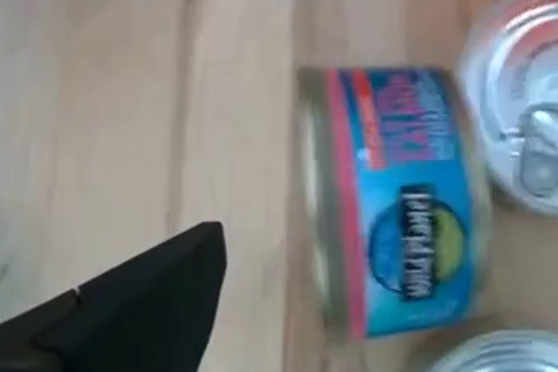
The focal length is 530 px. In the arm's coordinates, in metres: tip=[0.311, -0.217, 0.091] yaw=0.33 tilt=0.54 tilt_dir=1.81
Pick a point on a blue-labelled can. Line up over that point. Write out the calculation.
Blue-labelled can: pixel (398, 222)
Going straight down, the gripper lands at: (384, 240)
Offset right in the picture ≈ 0.004 m
Offset up in the picture ≈ 0.005 m
Picture right, in the arm's axes = (cos(yaw), sin(yaw)) = (cos(0.33), sin(0.33)) = (0.946, 0.324)
Picture up, in the arm's axes = (-sin(yaw), cos(yaw)) = (-0.324, 0.946)
Move = offset right · picture right + offset up · picture up = 0.004 · (0.946, 0.324) + 0.005 · (-0.324, 0.946) = (0.002, 0.006) m
Target = tip + move = (0.311, -0.217) + (0.002, 0.006) = (0.313, -0.211) m
Length of the move = √(0.002² + 0.006²) = 0.006 m
Lined up already (within 0.02 m)? 0.006 < 0.02, so yes
